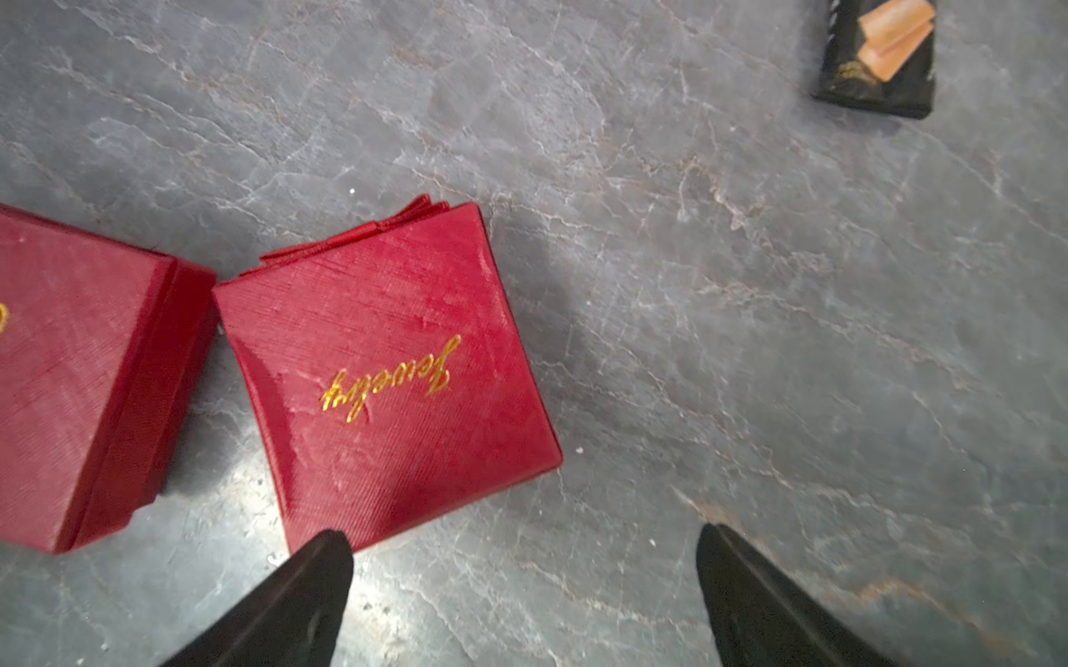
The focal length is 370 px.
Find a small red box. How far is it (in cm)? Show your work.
Pixel: (109, 318)
Endpoints: (108, 239), (108, 533)
Size in the image = 533 - 239 = 294 px
Physical size ≈ 8.5 cm
Depth = focal length × physical size / size in the image = 370 × 8.5 / 294 = 10.7 cm
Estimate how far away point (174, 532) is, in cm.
13.9
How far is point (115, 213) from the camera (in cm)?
14.5
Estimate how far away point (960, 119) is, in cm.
18.3
